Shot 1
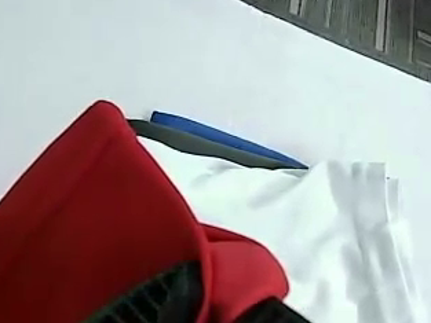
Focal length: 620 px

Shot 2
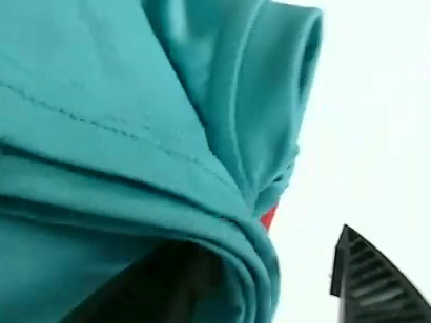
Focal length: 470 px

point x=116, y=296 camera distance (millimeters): 102
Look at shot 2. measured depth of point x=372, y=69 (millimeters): 307
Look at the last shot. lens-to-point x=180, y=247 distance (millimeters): 123
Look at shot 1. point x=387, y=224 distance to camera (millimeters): 353
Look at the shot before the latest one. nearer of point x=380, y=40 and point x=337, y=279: point x=337, y=279
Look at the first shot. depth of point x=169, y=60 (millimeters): 422
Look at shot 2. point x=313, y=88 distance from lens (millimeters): 285
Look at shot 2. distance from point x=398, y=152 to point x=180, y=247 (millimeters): 239
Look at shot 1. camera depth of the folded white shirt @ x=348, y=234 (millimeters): 350
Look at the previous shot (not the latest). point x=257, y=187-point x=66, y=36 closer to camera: point x=257, y=187
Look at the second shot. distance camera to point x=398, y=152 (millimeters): 318
